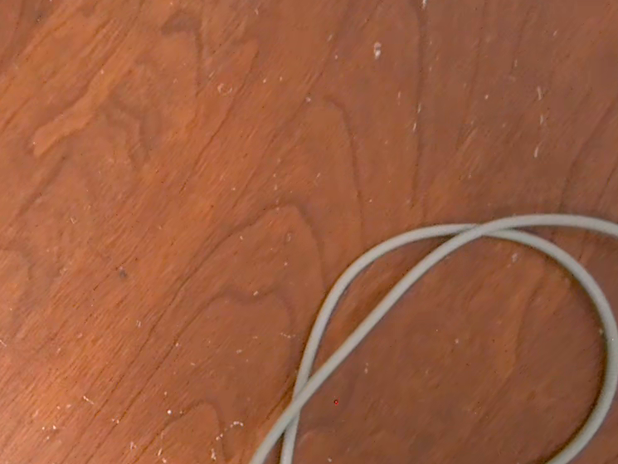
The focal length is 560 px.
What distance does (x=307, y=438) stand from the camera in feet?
0.67

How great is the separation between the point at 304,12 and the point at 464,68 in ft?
0.21

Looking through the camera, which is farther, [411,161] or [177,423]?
[411,161]

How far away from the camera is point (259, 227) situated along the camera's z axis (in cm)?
21.1

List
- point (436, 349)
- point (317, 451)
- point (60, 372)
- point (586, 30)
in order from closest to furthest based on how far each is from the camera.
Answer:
1. point (60, 372)
2. point (317, 451)
3. point (436, 349)
4. point (586, 30)

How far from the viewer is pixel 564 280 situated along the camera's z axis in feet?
0.84

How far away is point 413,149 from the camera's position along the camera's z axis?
24.1cm

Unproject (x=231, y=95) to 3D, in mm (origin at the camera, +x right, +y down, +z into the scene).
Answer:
(-30, -46, 216)

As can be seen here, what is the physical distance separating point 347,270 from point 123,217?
3.33 inches

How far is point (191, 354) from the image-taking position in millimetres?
193

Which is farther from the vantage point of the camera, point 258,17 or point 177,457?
point 258,17

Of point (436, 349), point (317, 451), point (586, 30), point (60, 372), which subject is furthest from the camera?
point (586, 30)

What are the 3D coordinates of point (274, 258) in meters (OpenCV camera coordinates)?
(-0.014, 0.009, 0.212)

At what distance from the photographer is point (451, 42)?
0.26m

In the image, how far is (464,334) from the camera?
9.30 inches

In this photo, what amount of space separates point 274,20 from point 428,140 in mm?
72

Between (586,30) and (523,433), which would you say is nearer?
(523,433)

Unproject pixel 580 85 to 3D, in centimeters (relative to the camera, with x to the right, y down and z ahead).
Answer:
(9.7, -5.0, 27.3)

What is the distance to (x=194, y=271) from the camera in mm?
199

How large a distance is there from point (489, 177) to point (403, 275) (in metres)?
0.05

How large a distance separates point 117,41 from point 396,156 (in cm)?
11.2

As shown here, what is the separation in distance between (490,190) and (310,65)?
0.269 feet

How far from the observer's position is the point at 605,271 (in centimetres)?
26.4
